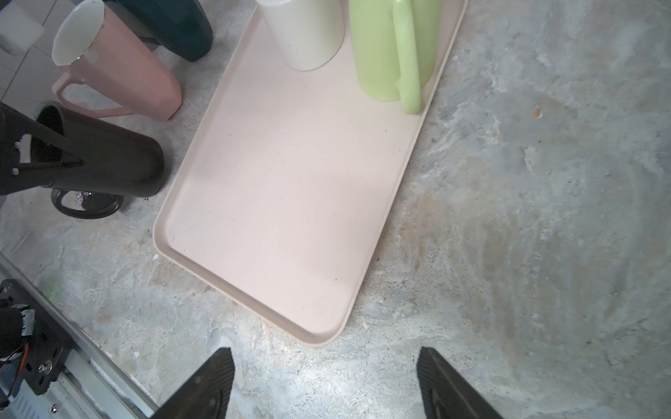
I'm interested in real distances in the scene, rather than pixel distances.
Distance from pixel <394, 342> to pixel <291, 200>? approx. 16.7 cm
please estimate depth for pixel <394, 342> approx. 20.5 cm
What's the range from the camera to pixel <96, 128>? approx. 24.7 cm
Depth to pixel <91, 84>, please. approx. 27.2 cm
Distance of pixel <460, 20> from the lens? approx. 25.8 cm
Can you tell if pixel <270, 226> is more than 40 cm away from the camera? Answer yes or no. no
